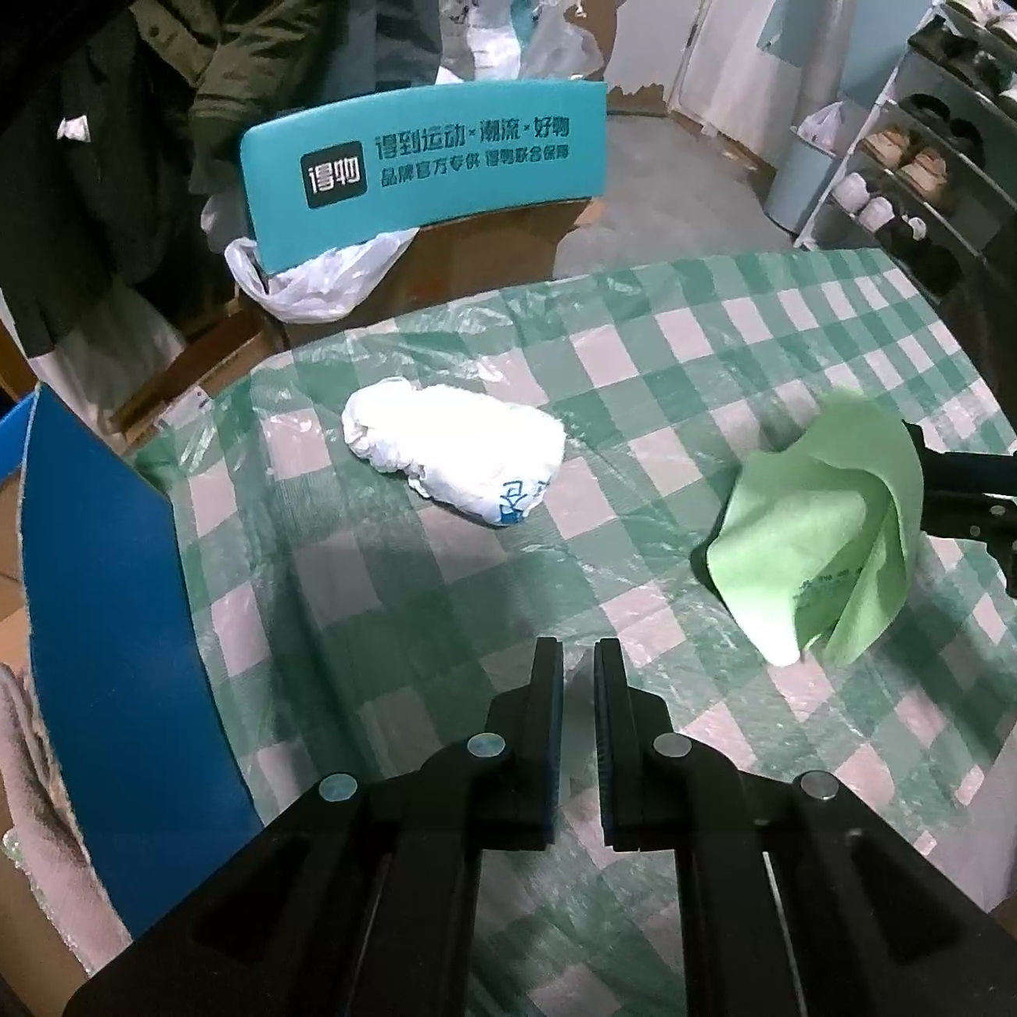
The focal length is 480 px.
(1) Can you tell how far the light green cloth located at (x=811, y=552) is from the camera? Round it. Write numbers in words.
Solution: Nineteen centimetres.
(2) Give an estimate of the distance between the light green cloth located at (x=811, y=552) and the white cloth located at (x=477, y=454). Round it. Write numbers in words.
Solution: Fifteen centimetres.
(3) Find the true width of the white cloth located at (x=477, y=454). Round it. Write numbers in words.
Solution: Five centimetres.
